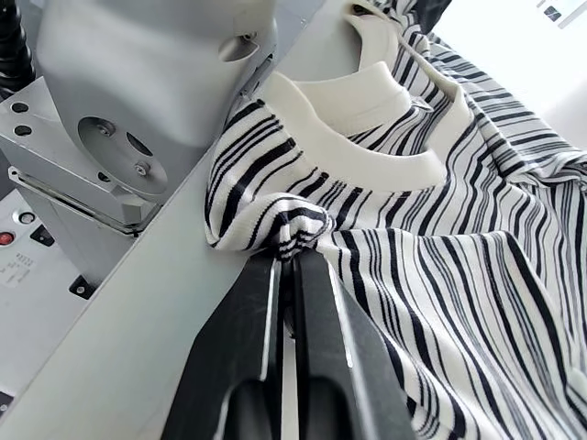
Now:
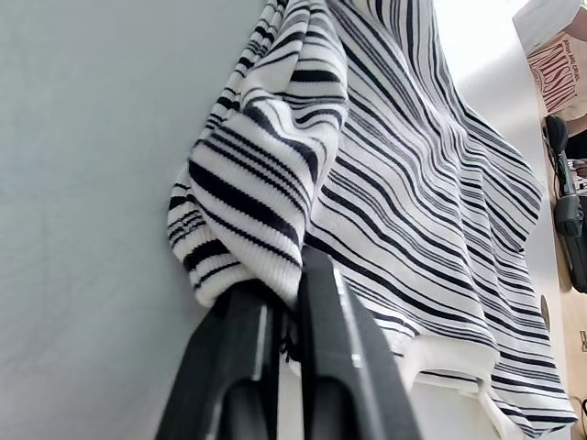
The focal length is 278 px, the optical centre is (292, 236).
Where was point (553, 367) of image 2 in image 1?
out of view
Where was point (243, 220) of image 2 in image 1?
moved
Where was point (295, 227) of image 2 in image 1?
moved
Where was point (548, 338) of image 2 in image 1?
out of view
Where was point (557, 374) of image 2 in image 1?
out of view
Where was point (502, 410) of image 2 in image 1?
out of view
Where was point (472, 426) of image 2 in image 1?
out of view
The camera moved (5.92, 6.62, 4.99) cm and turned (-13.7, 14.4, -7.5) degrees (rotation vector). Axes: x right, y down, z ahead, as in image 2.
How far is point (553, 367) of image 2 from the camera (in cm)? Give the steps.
In image 1: out of view, so can't triangulate
Depth ≈ 21.9 cm
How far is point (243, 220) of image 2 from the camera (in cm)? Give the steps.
In image 1: it moved, so can't triangulate
Depth ≈ 7.2 cm
